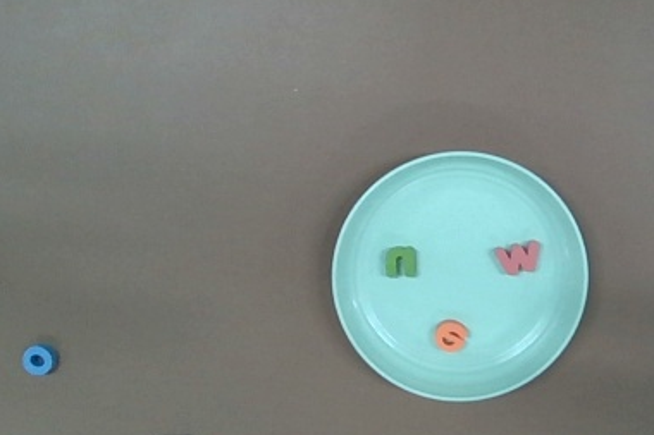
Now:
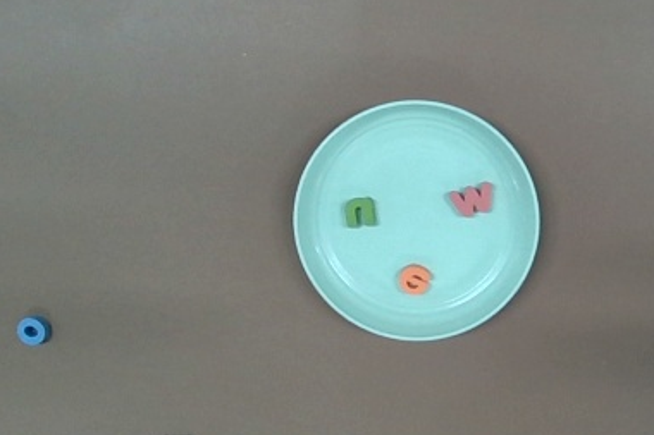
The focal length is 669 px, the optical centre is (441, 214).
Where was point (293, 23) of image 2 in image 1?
[349, 62]
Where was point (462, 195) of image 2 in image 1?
[508, 251]
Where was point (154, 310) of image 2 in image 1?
[171, 347]
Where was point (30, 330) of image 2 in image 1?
[36, 359]
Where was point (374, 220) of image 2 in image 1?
[414, 271]
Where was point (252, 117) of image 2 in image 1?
[296, 155]
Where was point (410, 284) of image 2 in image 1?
[446, 340]
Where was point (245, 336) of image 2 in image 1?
[266, 381]
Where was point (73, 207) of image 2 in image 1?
[97, 232]
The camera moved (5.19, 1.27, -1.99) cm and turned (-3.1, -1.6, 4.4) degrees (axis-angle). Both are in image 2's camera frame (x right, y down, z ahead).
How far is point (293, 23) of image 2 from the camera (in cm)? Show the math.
In image 1: (349, 62)
Lens distortion: small
Without the rotation = (349, 62) rotated by (3.1, 1.6, -4.4) degrees = (354, 31)
Parallax in x = 354 - 293 = 61 px
Pixels from centre = 354 - 441 = -87 px
Depth = (focal length * move right - pixels from centre * move ahead) / parallax = (669 * 5.19 - (-87) * (-1.99)) / 61 = (3472.11 - 173.13) / 61 = 3298.98 / 61 = 54.1 cm
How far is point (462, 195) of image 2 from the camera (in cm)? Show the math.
In image 1: (508, 251)
Lens distortion: small
Without the rotation = (508, 251) rotated by (3.1, 1.6, -4.4) degrees = (528, 209)
Parallax in x = 528 - 462 = 66 px
Pixels from centre = 528 - 441 = 87 px
Depth = (focal length * move right - pixels from centre * move ahead) / parallax = (669 * 5.19 - 87 * (-1.99)) / 66 = (3472.11 - (-173.13)) / 66 = 3645.24 / 66 = 55.2 cm
